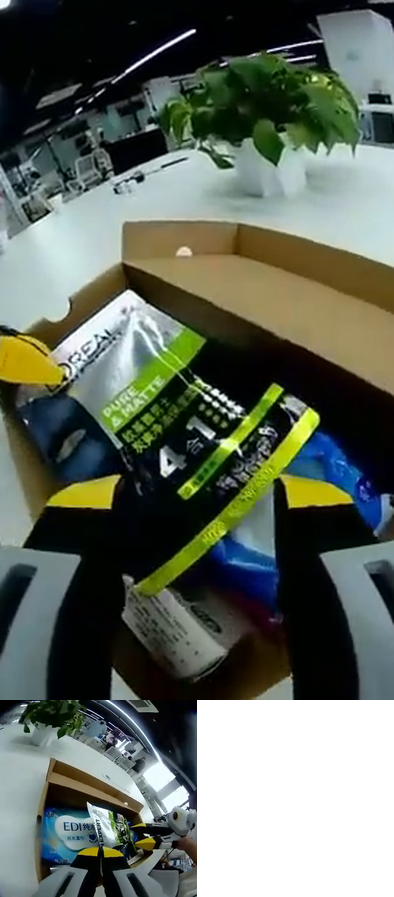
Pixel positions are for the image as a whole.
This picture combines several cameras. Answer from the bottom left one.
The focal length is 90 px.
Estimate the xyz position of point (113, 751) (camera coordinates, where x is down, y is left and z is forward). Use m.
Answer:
(-1.415, -0.422, 2.320)

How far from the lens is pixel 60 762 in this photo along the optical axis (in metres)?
0.24

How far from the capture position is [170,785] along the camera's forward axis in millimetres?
3410

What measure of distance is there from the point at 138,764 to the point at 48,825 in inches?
141.93

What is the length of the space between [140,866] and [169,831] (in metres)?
0.20

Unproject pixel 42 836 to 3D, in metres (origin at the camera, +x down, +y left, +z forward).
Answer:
(0.058, 0.092, 0.109)

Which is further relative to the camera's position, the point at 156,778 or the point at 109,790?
the point at 156,778

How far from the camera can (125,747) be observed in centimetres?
298.6

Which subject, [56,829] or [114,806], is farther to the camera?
[114,806]

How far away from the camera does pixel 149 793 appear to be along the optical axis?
3.96m

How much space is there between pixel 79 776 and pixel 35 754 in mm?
234

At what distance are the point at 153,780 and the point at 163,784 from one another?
621 mm

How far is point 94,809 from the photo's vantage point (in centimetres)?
14.8

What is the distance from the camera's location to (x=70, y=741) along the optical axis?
0.64 m

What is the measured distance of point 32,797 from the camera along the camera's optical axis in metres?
0.17

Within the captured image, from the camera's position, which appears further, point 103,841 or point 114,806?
point 114,806

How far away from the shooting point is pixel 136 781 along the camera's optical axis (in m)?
4.30
